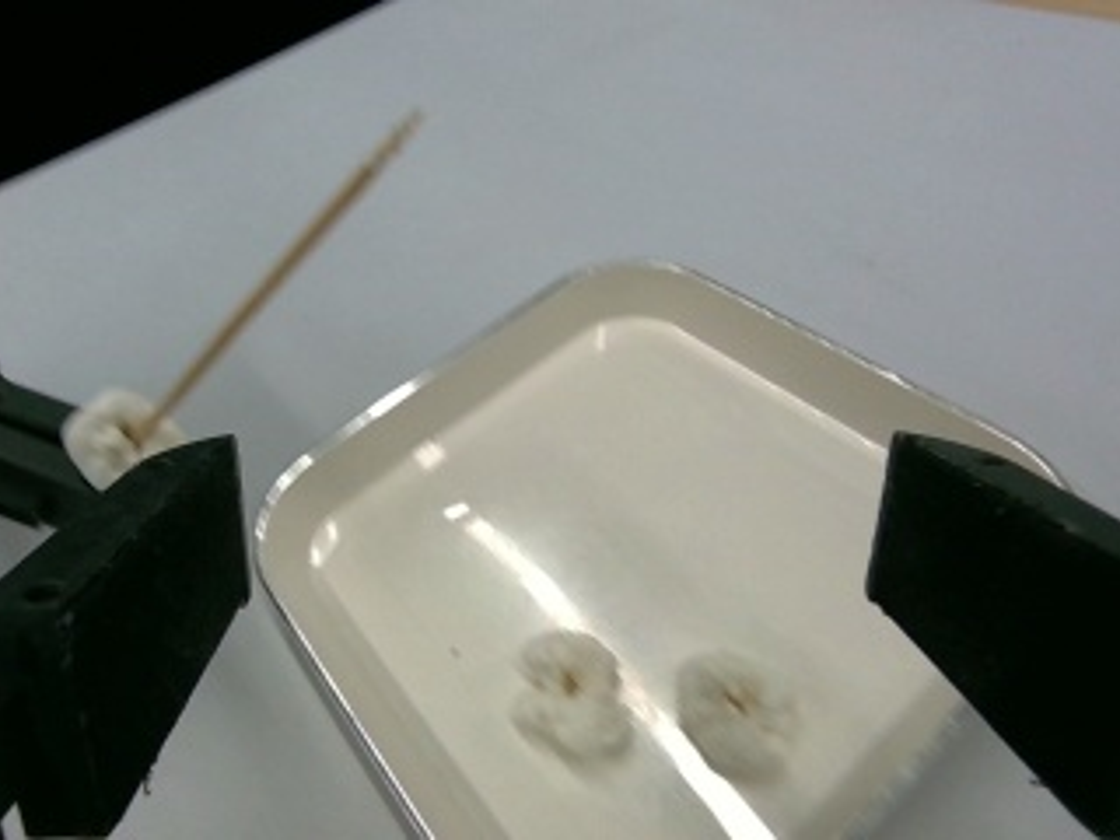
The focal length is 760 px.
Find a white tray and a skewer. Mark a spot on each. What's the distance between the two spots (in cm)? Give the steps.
White tray: at (610, 481), depth ≈ 20.5 cm
Skewer: at (302, 246), depth ≈ 30.6 cm
Difference in the image plane ≈ 13.8 cm
Depth difference = 30.6 − 20.5 = 10.1 cm
Total distance = √(difference in the image plane² + depth difference²) = √(13.8² + 10.1²) = 17.1 cm
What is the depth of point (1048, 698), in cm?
7.1
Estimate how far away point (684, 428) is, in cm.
21.1
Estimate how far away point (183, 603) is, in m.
0.078
